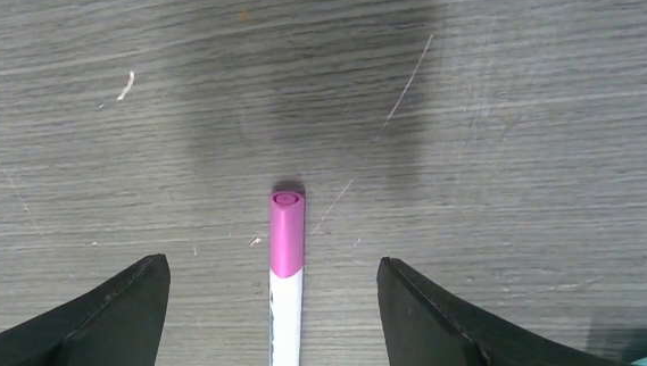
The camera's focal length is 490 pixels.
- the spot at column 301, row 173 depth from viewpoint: 6.8 inches
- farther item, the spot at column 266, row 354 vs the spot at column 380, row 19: The spot at column 266, row 354
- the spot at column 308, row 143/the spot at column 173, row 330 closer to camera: The spot at column 308, row 143
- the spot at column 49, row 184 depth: 7.2 inches
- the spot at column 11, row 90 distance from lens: 6.5 inches
